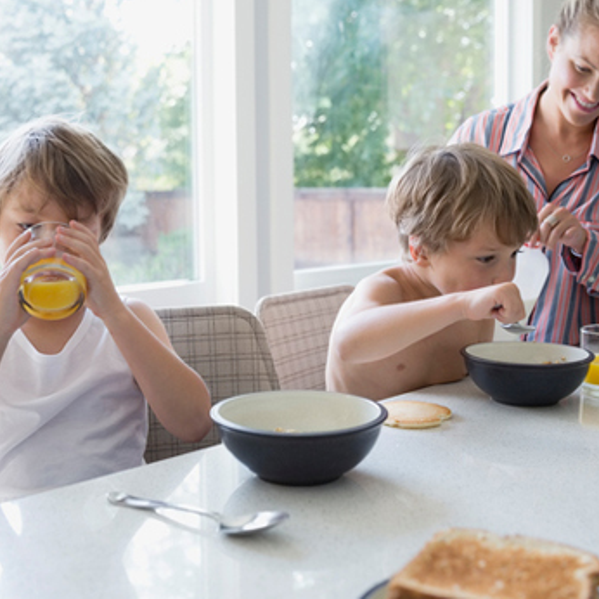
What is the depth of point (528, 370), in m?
1.15
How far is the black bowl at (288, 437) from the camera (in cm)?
84.0
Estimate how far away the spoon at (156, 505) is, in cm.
74.8
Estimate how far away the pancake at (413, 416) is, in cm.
110.4
